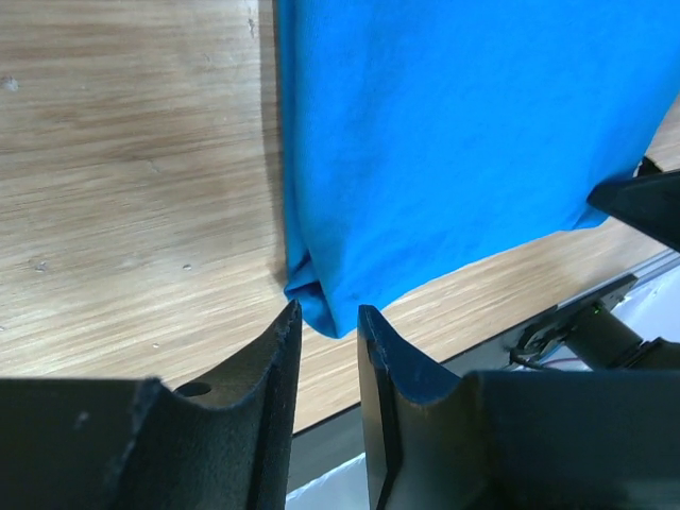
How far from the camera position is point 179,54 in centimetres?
10.5

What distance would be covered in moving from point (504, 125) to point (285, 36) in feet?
0.33

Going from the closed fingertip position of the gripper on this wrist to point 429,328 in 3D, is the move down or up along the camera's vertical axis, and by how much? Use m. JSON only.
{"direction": "down", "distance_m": 0.035}

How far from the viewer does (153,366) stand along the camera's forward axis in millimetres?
179

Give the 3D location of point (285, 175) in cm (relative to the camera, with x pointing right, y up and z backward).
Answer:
(-2.0, 2.9, -14.6)

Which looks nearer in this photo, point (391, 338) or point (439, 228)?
point (391, 338)

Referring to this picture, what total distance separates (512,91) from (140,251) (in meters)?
0.15

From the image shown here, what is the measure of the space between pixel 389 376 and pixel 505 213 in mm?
160

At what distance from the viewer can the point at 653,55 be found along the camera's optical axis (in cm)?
19.2

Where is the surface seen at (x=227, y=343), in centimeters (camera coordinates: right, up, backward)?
(-5.3, -4.1, -19.6)

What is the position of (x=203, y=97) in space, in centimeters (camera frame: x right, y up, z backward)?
(-3.8, 4.5, -11.6)

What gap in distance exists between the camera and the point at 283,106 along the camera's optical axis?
0.13m

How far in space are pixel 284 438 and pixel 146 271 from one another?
8.5cm

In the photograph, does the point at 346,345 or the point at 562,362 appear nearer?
the point at 346,345

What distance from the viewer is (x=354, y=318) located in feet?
0.61

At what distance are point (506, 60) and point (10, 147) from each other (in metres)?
0.15

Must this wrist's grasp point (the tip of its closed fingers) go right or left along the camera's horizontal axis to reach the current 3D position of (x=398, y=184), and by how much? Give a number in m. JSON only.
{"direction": "right", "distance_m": 0.025}

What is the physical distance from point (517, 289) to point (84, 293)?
1.038ft

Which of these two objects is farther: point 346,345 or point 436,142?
point 346,345

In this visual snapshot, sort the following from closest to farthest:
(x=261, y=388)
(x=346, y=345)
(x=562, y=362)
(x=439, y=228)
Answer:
(x=261, y=388) < (x=439, y=228) < (x=346, y=345) < (x=562, y=362)

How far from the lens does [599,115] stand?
203 millimetres

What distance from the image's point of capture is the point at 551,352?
0.54 meters

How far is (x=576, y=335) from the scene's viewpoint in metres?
0.47

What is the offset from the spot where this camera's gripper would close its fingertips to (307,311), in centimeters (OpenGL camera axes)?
(-1.1, -0.5, -2.6)

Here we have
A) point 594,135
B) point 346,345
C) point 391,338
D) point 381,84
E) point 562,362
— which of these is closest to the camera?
point 391,338

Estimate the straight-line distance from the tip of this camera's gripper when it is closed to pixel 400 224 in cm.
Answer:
4.8

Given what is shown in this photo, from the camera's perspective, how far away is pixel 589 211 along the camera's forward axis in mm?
267
